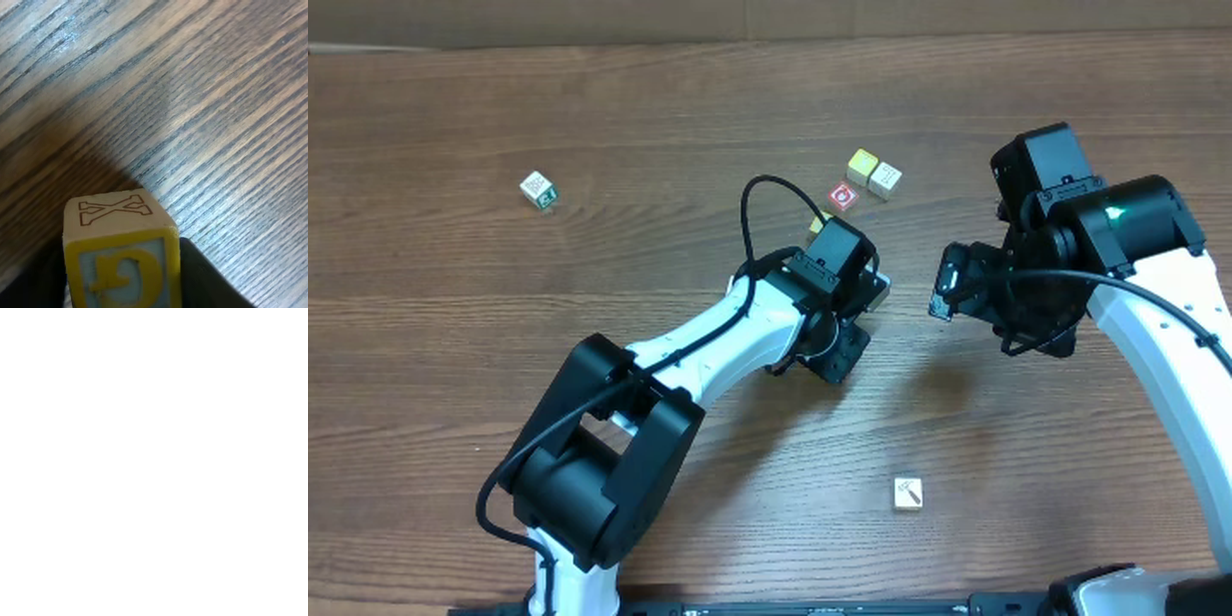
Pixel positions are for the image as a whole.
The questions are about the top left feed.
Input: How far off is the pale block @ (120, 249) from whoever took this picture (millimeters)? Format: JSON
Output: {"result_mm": 69}
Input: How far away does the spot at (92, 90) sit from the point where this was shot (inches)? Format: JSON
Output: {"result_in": 3.5}
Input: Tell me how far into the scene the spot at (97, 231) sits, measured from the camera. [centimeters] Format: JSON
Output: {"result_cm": 7.0}
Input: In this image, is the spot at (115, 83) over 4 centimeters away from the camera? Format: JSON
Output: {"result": true}
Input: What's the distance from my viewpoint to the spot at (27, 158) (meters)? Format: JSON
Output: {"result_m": 0.086}
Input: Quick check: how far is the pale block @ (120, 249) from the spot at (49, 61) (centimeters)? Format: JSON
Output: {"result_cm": 5.9}
